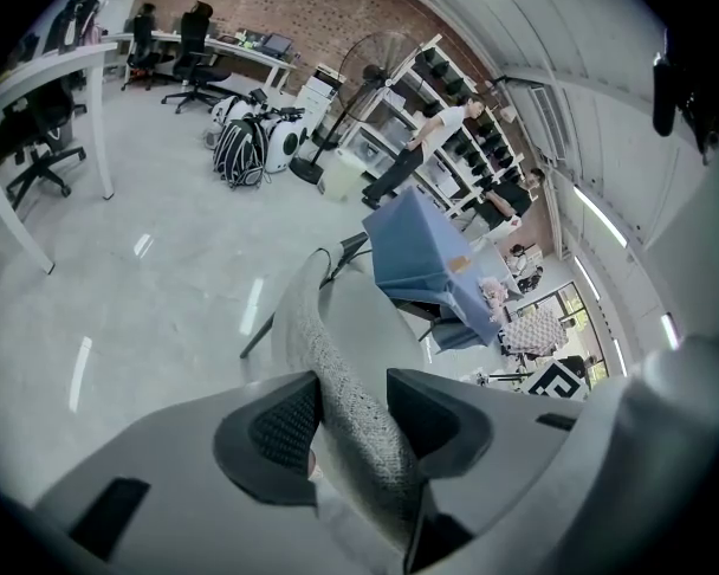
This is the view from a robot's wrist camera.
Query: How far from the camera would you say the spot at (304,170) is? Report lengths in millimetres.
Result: It's about 1410 mm away.
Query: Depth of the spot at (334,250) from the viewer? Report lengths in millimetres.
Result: 267 mm, roughly.
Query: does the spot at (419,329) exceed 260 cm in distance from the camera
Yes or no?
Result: No.
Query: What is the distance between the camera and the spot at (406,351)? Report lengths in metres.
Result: Somewhere near 0.547 m.
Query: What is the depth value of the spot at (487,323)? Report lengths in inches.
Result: The camera is 27.4 in from the spot at (487,323).
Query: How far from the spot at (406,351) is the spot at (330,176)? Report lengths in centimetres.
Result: 142.9 cm
